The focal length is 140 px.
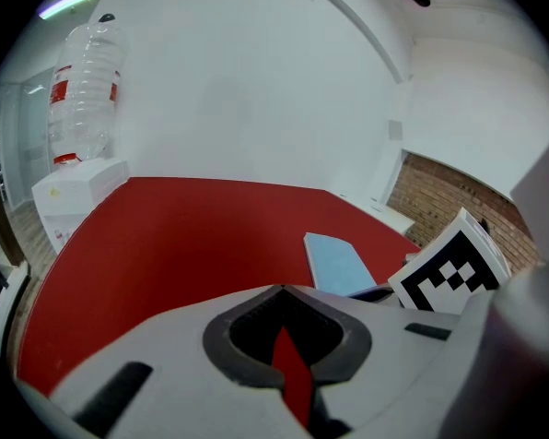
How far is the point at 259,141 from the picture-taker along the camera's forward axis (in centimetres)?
63.7

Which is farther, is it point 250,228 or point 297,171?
point 297,171

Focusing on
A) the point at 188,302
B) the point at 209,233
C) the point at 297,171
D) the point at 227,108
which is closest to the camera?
the point at 188,302

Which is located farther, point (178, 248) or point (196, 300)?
point (178, 248)

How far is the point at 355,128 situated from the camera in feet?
2.841

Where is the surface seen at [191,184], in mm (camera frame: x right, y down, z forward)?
(-335, -138, 507)

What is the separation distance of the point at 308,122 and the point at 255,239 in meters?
0.751

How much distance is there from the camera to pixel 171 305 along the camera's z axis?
14.7 cm

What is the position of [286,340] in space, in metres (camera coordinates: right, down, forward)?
(0.015, 0.159, 0.148)

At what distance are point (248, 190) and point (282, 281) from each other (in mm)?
450

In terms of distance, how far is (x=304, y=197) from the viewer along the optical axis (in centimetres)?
69.8

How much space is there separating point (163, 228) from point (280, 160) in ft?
2.153

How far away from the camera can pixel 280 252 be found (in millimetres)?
299

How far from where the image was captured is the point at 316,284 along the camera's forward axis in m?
0.230

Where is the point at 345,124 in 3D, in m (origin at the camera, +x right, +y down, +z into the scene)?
(0.506, -0.681, 0.812)

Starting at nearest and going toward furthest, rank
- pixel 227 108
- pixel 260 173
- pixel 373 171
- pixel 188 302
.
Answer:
pixel 188 302
pixel 227 108
pixel 260 173
pixel 373 171

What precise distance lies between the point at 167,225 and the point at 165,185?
0.903 ft

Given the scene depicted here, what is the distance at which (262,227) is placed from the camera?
0.369 metres

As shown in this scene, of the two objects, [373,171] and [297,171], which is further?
[373,171]

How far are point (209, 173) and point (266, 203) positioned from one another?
331mm

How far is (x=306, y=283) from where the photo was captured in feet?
0.769

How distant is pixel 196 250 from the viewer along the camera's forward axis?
245 mm

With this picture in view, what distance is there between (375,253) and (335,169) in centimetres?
80.0
